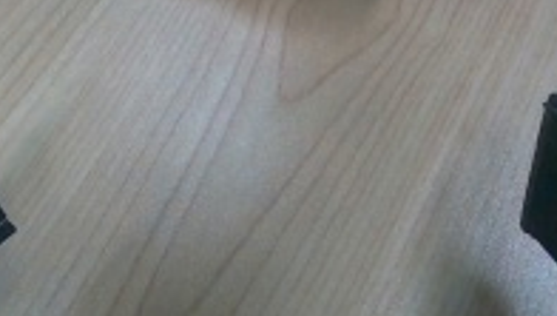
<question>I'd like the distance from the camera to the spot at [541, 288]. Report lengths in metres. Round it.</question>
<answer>The depth at the spot at [541, 288] is 0.11 metres.</answer>
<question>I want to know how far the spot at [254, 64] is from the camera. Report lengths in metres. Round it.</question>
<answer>Measured from the camera, the spot at [254, 64] is 0.14 metres away.</answer>
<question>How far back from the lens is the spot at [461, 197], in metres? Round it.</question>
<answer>The depth of the spot at [461, 197] is 0.12 metres.</answer>
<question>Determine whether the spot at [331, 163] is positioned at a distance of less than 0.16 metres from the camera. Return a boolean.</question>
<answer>True</answer>
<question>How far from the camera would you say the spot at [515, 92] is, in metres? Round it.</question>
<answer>In camera coordinates, the spot at [515, 92] has a depth of 0.13 metres.</answer>
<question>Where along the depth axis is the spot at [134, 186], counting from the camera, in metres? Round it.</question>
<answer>Along the camera's viewing axis, the spot at [134, 186] is 0.12 metres out.</answer>
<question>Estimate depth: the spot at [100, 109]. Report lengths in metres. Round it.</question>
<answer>The spot at [100, 109] sits 0.13 metres from the camera.</answer>
